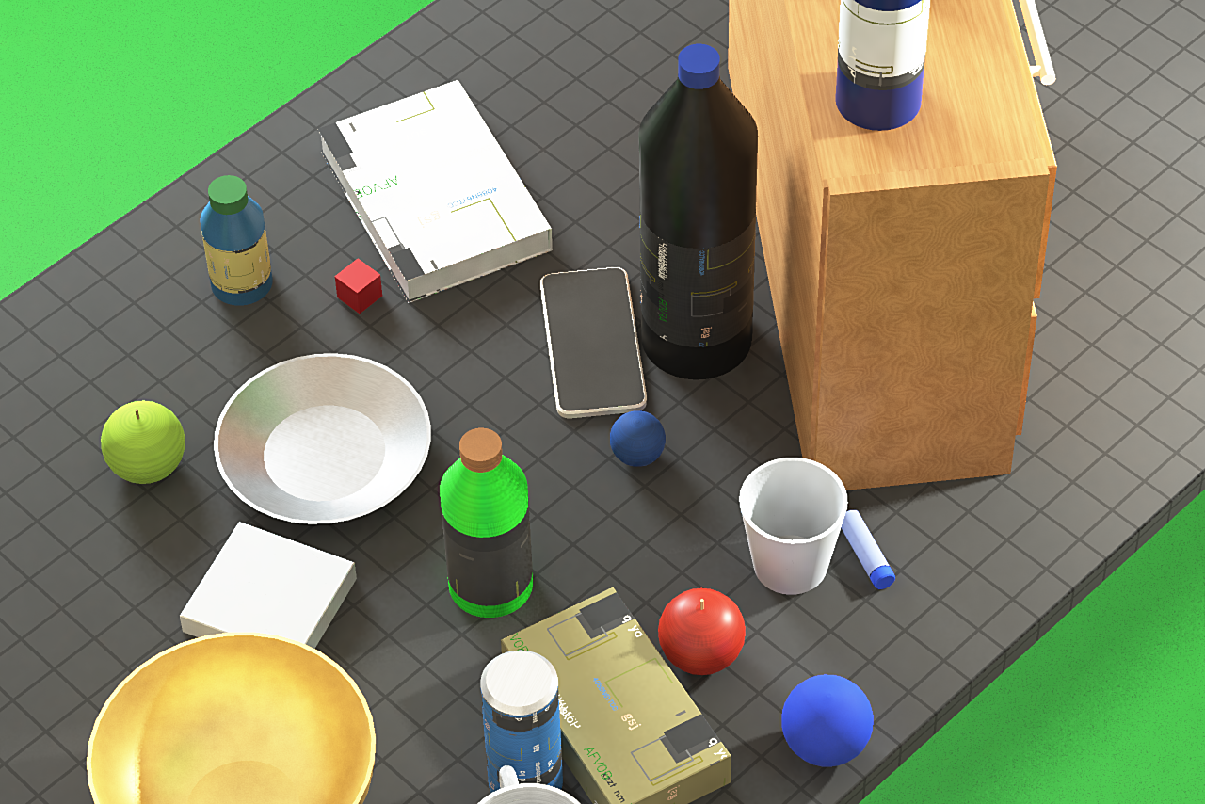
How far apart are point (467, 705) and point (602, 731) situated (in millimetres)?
115

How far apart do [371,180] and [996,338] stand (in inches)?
22.62

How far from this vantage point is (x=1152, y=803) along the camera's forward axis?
333.1 centimetres

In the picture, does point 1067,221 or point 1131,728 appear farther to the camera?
point 1131,728

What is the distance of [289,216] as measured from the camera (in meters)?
2.686

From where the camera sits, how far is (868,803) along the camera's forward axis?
3.336 meters

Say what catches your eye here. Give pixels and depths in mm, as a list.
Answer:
- cup [792, 522]: 2459 mm

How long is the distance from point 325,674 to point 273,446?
0.267 m

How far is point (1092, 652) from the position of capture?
344.8cm

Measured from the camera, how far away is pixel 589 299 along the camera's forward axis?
261.3cm

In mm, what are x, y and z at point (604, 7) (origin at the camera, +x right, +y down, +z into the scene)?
(2, -341, 2833)

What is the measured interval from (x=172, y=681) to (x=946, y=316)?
61.1 cm

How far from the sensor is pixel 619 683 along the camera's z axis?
2.348 metres

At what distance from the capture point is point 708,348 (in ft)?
8.340

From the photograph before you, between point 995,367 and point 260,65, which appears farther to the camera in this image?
point 260,65

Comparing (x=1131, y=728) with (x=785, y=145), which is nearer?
(x=785, y=145)

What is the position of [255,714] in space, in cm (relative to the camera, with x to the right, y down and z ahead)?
(-24.9, 22.4, 235.7)

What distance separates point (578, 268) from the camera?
104.13 inches
